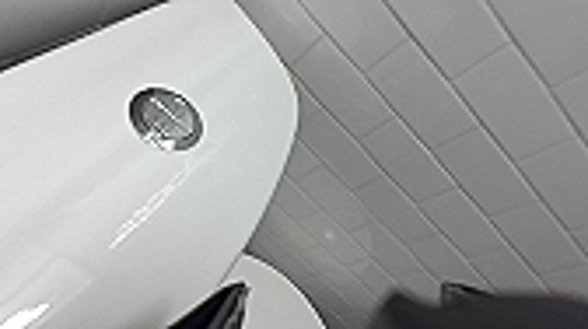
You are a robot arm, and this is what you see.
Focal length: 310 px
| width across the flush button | 5.6 centimeters |
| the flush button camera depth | 25.3 centimeters |
